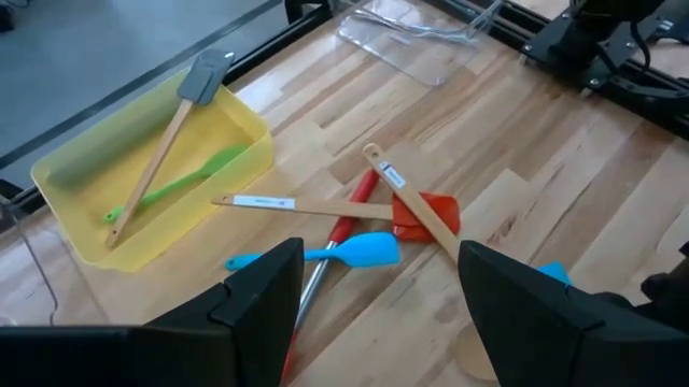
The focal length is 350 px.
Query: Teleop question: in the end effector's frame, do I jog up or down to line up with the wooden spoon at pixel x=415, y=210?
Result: down
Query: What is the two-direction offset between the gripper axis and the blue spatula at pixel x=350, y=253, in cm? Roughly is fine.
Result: left: 1 centimetre, then down: 14 centimetres
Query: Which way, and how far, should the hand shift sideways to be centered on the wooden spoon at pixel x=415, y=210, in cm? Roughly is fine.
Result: right: 7 centimetres
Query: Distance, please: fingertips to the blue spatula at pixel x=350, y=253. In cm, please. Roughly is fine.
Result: ~28 centimetres
